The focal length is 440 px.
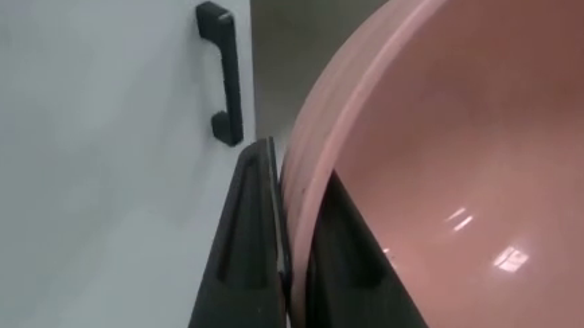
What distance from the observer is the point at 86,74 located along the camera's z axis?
0.226 metres

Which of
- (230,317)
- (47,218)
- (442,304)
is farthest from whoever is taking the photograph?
(47,218)

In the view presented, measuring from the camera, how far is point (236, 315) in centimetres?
6.8

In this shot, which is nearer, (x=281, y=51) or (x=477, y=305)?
(x=477, y=305)

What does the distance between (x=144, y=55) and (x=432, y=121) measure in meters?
0.174

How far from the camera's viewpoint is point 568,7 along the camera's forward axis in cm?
12.5

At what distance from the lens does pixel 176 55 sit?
0.269 m

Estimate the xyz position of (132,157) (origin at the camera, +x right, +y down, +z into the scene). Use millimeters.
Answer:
(-106, -4, 282)

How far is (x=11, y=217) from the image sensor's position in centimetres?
23.3

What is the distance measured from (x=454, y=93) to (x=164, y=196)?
0.241m

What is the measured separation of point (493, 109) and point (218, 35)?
0.171 m

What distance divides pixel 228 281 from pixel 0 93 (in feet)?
0.599

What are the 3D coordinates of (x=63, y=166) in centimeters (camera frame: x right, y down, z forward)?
(-13.3, 0.1, 24.3)

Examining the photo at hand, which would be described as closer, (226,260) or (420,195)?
(226,260)

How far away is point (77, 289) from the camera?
12.01 inches

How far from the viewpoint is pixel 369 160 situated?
0.140 metres

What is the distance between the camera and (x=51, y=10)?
0.196 metres

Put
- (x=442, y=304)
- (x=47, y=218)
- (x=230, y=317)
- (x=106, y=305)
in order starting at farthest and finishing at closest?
(x=106, y=305) → (x=47, y=218) → (x=442, y=304) → (x=230, y=317)

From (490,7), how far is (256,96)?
251 millimetres

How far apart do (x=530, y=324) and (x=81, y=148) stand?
23.4 centimetres

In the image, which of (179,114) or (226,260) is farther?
(179,114)

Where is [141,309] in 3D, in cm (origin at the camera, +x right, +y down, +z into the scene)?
(-13.7, 13.3, 38.4)

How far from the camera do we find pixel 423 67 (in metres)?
0.133
